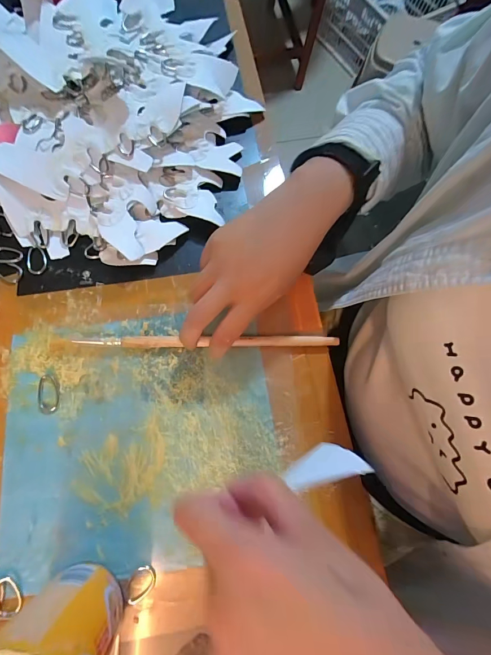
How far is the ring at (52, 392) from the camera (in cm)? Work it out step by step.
Edge pixels: (48, 373), (48, 414)
True size across the view ≈ 3.9 cm
Size in pixels = 414 − 373 = 41 px
Focal length ≈ 340 px
Depth = focal length × true size ÷ size in pixels = 340 × 3.9 ÷ 41 = 32.3 cm
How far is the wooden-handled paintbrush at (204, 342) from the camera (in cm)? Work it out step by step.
Edge pixels: (69, 342), (339, 340)
True size across the view ≈ 25.9 cm
Size in pixels = √((339 − 69)² + (342 − 340)²) = 270 px
Depth = focal length × true size ÷ size in pixels = 340 × 25.9 ÷ 270 = 32.6 cm
